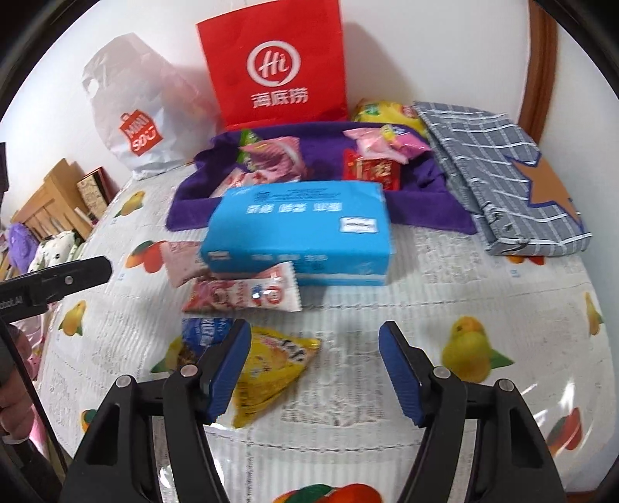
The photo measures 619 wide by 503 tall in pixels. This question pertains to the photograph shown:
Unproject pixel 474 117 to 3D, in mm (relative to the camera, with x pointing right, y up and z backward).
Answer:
(310, 284, -320)

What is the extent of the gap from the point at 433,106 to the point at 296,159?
321 millimetres

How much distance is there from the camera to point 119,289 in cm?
23.2

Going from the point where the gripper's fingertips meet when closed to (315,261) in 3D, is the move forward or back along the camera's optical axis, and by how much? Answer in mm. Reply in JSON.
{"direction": "forward", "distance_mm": 50}

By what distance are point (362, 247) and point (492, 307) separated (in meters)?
0.15

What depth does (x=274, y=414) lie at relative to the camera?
0.495 ft

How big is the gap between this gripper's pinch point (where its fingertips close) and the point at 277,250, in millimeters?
70

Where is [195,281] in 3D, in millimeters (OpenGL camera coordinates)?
(-126, -19, -229)

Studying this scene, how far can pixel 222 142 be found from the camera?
332 mm

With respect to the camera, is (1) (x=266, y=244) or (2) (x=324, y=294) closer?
(1) (x=266, y=244)

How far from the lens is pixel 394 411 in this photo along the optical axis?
0.14 metres

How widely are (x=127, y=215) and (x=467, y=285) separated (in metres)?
0.52

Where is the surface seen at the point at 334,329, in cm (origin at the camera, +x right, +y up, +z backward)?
(1.6, -5.4, -19.0)

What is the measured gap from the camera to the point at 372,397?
6.04 inches

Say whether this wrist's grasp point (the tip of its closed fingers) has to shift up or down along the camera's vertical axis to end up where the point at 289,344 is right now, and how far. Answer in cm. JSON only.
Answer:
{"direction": "down", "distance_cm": 2.2}

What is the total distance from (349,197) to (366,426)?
7.14 inches

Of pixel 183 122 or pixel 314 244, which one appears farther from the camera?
pixel 183 122

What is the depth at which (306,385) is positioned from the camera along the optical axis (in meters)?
0.16

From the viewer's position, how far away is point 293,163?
24.5 centimetres

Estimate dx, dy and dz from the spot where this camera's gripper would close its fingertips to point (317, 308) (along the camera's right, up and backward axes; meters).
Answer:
(0.001, -0.002, -0.074)

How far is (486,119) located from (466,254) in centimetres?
33.4

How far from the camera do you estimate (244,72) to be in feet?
0.93

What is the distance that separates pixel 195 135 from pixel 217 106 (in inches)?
3.31

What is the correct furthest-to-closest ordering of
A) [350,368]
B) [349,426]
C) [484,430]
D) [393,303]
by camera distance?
[393,303]
[350,368]
[349,426]
[484,430]

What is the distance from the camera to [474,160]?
0.810 ft

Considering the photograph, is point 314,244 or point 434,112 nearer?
point 314,244

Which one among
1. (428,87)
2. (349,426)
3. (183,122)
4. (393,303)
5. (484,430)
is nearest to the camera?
(484,430)
